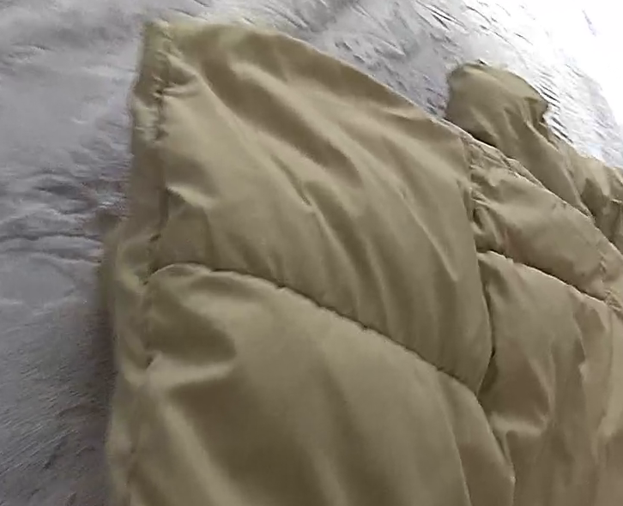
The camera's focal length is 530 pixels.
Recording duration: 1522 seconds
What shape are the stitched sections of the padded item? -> The stitched sections are puffy and roughly four-sided.
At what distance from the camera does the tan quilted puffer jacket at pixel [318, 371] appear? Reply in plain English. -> The tan quilted puffer jacket at pixel [318, 371] sits about 11.3 centimeters away.
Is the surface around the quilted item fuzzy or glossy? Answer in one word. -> Fuzzy
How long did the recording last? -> The recording lasted 1522 seconds.
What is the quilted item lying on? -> A grey fuzzy blanket
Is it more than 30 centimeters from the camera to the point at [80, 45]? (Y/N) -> N
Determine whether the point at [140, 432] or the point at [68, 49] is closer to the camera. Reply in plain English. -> It's the point at [140, 432].
